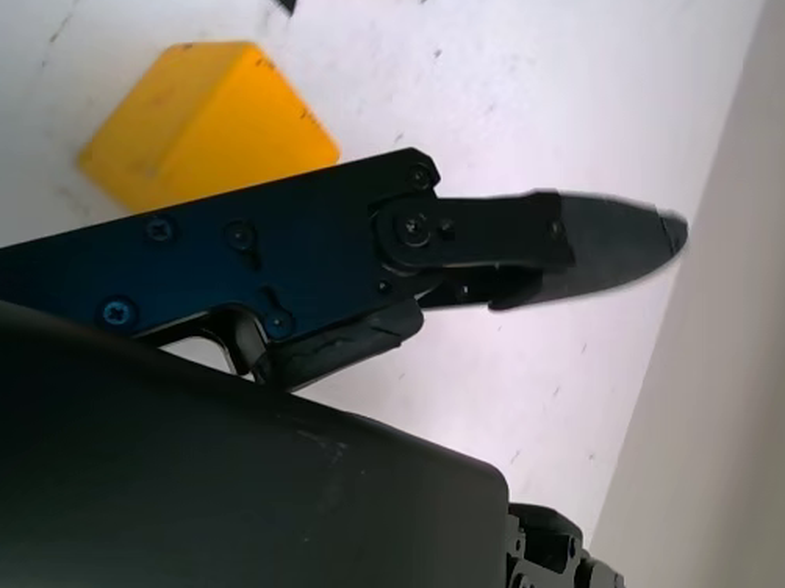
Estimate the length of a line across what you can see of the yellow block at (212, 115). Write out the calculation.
True span ≈ 6.7 cm
Endpoints: (83, 147), (295, 95)
Span in pixels = √((295 − 83)² + (147 − 95)²) = 218 px
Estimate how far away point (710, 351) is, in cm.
78.9
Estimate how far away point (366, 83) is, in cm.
26.8
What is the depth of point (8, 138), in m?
0.168
